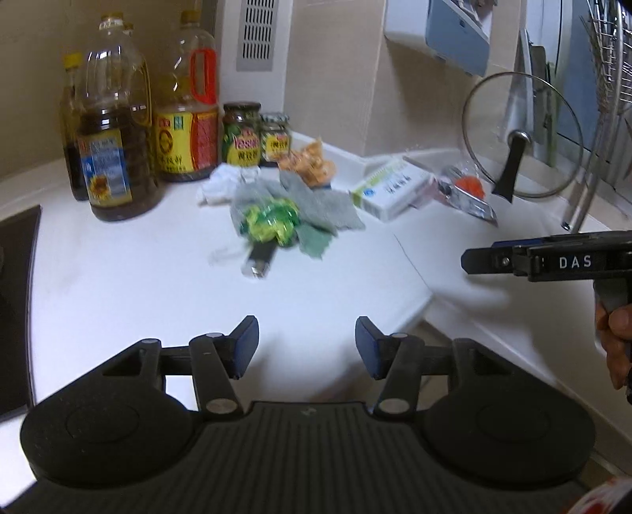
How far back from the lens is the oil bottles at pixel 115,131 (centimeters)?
27.4 centimeters
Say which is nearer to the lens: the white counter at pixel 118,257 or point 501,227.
the white counter at pixel 118,257
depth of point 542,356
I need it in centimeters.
21.8 centimeters
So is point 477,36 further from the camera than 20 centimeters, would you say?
yes
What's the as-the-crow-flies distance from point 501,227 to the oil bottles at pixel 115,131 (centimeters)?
61.2 centimeters
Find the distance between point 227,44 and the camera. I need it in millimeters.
407 millimeters
